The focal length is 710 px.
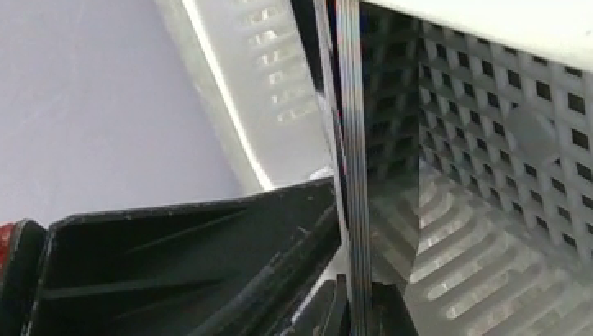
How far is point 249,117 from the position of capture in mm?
257

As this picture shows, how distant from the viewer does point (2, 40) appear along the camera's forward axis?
2.288 ft

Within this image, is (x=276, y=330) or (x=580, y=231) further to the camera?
(x=276, y=330)

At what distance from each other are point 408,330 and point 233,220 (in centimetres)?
9.5

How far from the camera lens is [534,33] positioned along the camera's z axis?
2.80 inches

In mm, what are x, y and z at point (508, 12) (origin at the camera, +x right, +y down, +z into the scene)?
(23, -17, 74)

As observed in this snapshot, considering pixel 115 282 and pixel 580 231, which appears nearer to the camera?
pixel 580 231

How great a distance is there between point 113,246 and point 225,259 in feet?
0.112

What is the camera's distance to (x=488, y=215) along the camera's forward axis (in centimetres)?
17.2

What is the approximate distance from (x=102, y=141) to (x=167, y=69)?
3.85 inches

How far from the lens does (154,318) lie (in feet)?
0.607

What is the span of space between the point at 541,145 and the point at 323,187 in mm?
68

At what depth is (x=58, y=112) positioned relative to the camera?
2.385 ft

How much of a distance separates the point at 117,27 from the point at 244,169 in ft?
0.609

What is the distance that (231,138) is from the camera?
656mm

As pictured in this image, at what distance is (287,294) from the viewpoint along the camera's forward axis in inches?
7.15

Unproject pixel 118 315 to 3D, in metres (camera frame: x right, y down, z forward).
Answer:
(-0.045, 0.038, 0.189)

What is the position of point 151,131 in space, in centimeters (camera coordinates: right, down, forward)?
(-14.6, -3.6, 75.9)

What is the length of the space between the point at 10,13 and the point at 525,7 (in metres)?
0.693

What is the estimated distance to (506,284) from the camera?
0.510 ft
